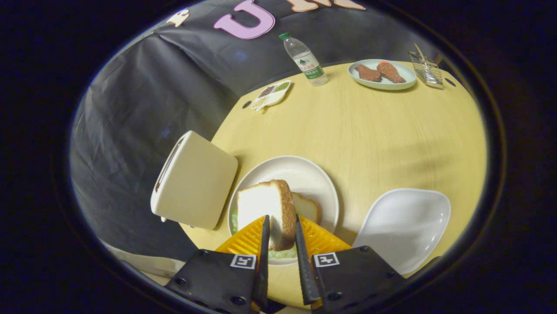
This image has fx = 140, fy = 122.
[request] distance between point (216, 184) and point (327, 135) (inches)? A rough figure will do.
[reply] 11 in
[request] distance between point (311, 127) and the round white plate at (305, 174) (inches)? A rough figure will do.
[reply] 5 in
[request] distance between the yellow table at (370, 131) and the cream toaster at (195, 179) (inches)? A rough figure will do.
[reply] 14 in
